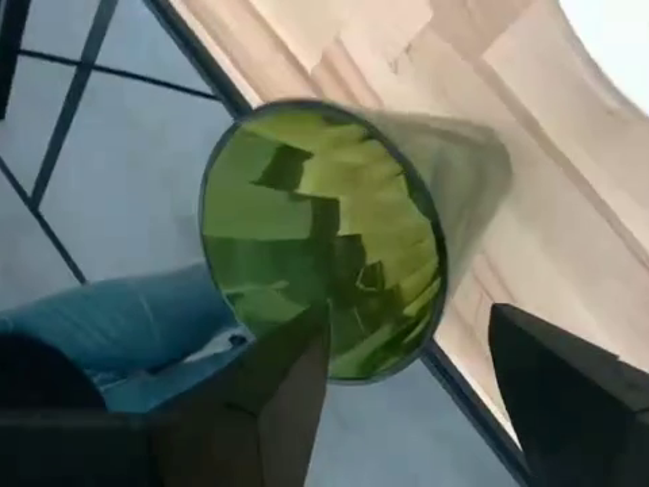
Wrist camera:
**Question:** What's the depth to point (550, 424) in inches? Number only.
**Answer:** 3

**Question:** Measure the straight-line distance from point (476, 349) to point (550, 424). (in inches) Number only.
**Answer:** 9

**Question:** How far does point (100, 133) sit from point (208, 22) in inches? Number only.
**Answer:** 63

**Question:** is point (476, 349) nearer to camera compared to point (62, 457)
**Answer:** No.

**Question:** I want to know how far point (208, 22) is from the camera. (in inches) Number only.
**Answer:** 12

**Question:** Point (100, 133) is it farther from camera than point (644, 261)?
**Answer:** Yes.

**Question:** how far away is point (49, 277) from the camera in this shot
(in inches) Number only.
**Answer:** 92

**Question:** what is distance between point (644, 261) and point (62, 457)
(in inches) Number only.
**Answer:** 10

